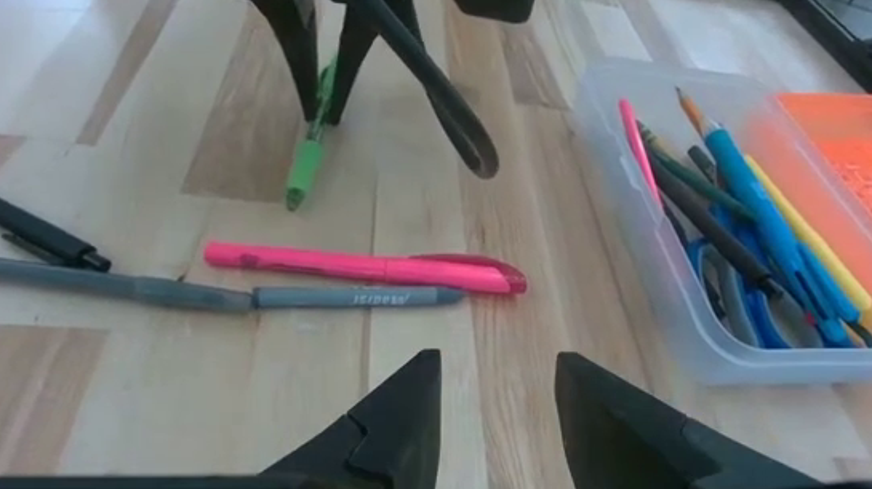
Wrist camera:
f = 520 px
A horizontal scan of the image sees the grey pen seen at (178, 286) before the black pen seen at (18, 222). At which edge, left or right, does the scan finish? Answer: left
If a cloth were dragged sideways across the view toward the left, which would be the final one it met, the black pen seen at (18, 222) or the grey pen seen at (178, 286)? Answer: the black pen
